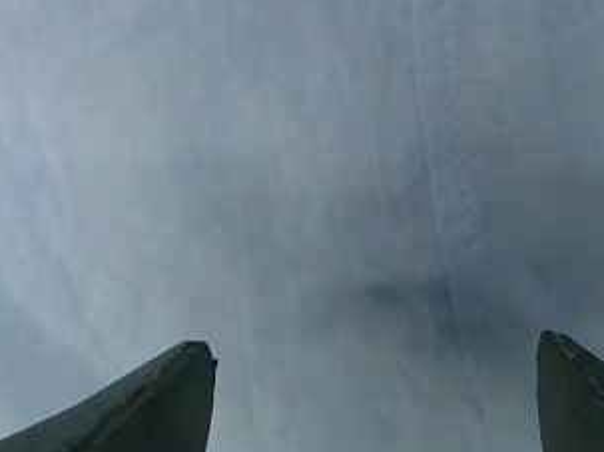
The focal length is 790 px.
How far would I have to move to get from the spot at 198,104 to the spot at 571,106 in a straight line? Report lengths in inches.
around 3.3 in
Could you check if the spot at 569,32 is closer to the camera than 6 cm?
nope
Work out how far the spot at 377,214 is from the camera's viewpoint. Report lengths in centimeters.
around 17.8 cm
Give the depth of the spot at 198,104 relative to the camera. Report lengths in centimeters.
around 18.8 cm
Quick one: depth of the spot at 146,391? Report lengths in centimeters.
around 11.5 cm
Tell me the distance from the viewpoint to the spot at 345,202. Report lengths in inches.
around 7.1 in
